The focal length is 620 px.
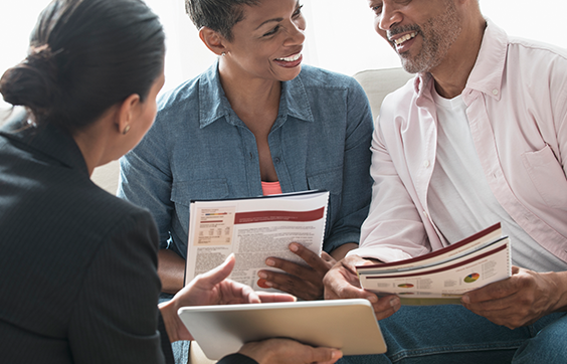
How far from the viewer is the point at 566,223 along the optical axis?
1.42 meters

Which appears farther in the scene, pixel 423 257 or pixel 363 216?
pixel 363 216

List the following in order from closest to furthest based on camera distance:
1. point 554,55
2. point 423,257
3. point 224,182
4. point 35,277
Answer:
1. point 35,277
2. point 423,257
3. point 554,55
4. point 224,182

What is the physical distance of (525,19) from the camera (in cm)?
274

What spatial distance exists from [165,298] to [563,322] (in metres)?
0.93

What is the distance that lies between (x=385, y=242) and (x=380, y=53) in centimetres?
141

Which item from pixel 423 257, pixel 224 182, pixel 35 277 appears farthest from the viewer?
pixel 224 182

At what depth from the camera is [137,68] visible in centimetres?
85

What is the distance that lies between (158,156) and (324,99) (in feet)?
1.60

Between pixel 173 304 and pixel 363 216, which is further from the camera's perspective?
pixel 363 216

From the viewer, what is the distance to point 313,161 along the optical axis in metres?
1.70

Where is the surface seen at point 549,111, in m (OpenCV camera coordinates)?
(0.58, -0.16, 1.38)

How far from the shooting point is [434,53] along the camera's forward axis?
1.53 m

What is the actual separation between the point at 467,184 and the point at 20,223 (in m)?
1.11

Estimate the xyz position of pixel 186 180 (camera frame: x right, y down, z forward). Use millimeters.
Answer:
(-263, -4, 1660)

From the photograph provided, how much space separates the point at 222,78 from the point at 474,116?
27.2 inches

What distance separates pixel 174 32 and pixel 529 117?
165 centimetres

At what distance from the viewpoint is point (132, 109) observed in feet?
2.91

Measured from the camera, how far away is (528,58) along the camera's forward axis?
1.45m

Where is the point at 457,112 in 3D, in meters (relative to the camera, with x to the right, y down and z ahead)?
(0.44, -0.18, 1.57)

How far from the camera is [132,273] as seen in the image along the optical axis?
0.74m

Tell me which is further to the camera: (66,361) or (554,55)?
(554,55)

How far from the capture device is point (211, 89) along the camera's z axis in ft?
5.60
